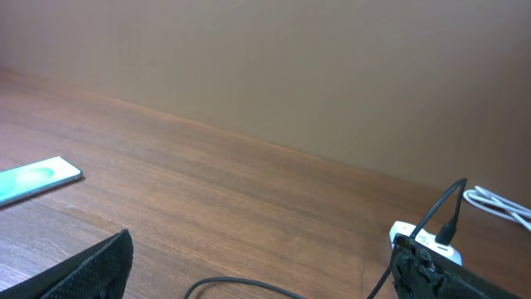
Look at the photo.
left or right from the gripper to the phone at <34, 179> ... left
TCP advance needed to reach the phone at <34, 179> ... 9.5 inches
